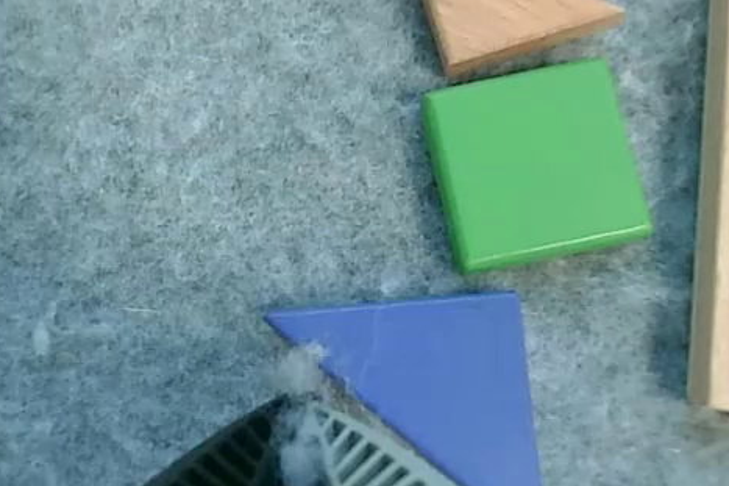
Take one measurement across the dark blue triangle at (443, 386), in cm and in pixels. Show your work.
Actual size ≈ 3.2 cm
Endpoints: (402, 435), (517, 301)
Size in pixels = √((517 - 402)² + (435 - 301)²) = 177 px
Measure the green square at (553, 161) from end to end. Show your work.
Actual size ≈ 3.5 cm
Endpoints: (438, 186), (628, 146)
Size in pixels = √((628 - 438)² + (186 - 146)²) = 194 px
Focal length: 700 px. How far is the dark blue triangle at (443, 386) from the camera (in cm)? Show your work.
Distance = focal length · actual size / size in pixels = 700 · 3.2 / 177 = 12.7 cm
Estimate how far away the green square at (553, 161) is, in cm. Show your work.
Distance = focal length · actual size / size in pixels = 700 · 3.5 / 194 = 12.6 cm
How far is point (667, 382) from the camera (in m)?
0.132
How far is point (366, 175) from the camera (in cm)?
14.1
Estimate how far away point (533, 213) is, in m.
0.128
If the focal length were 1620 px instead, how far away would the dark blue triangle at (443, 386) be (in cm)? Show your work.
Distance = focal length · actual size / size in pixels = 1620 · 3.2 / 177 = 29.3 cm
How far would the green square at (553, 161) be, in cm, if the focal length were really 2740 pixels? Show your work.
Distance = focal length · actual size / size in pixels = 2740 · 3.5 / 194 = 49.4 cm
